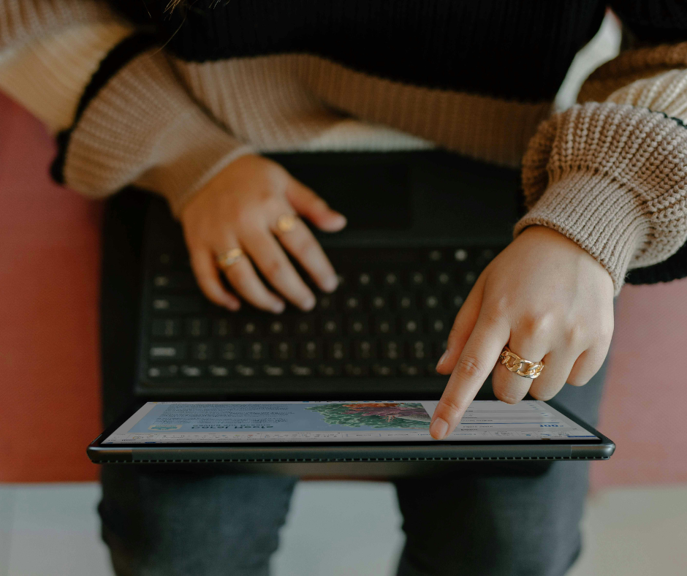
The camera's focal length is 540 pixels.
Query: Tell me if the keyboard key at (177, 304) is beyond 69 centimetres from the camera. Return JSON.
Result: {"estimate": false}
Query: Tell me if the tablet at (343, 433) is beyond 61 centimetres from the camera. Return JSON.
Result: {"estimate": false}
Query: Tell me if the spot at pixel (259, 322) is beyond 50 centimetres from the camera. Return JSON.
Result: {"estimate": false}
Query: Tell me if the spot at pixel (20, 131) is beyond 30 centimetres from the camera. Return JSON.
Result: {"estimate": true}
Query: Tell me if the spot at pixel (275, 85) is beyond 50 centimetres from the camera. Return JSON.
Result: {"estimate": false}
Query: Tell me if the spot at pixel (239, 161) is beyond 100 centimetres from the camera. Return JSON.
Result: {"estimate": false}
